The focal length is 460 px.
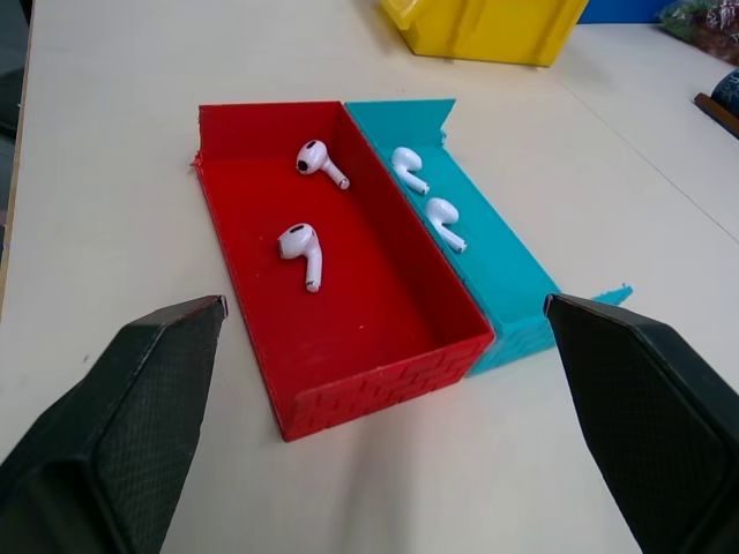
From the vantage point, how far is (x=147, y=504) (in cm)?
6.3

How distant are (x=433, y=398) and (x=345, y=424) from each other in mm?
39

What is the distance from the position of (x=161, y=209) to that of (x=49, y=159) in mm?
61

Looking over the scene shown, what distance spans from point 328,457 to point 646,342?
0.120 meters

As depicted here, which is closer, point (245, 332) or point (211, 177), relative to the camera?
point (245, 332)

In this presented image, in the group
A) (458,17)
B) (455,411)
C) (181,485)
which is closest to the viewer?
(181,485)

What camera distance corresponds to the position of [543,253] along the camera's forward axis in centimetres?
26.3

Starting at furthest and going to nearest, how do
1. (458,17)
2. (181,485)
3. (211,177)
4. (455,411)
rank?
(458,17) → (211,177) → (455,411) → (181,485)

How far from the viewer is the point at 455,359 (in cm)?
16.9

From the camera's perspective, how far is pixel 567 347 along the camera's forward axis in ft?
0.305

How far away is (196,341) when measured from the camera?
8.4 centimetres

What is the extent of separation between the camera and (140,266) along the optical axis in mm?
193

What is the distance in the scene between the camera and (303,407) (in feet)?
0.471

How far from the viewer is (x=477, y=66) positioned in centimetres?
40.8

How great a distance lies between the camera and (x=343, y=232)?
234 millimetres

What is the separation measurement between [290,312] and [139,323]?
4.81 inches

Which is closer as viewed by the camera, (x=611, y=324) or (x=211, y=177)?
(x=611, y=324)

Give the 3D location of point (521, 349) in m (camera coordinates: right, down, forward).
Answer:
(0.068, 0.031, 0.195)

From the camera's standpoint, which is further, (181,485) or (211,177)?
(211,177)

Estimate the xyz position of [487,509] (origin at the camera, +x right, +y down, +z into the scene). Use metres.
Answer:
(0.045, 0.084, 0.162)

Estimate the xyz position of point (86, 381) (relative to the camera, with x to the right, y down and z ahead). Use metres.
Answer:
(-0.038, 0.014, 0.062)

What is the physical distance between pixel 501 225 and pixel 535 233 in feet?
0.077

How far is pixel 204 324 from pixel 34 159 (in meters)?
0.190
